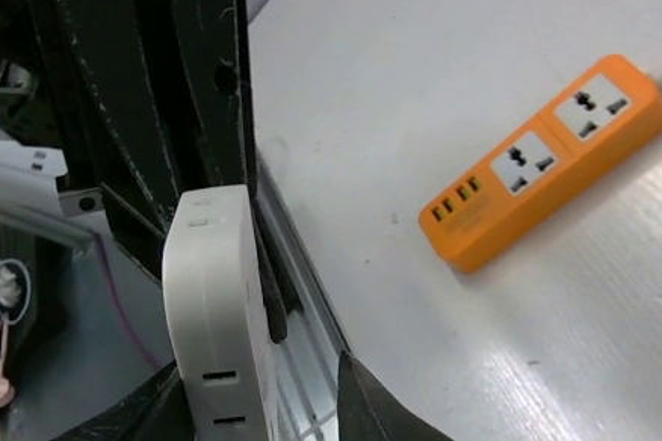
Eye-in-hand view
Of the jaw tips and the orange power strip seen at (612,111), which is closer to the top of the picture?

the orange power strip seen at (612,111)

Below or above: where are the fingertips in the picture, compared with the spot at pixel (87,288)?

below

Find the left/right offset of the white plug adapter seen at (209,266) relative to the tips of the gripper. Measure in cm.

left 1

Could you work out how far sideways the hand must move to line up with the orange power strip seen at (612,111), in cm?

right 19

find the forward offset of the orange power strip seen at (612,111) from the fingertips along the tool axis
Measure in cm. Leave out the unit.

22

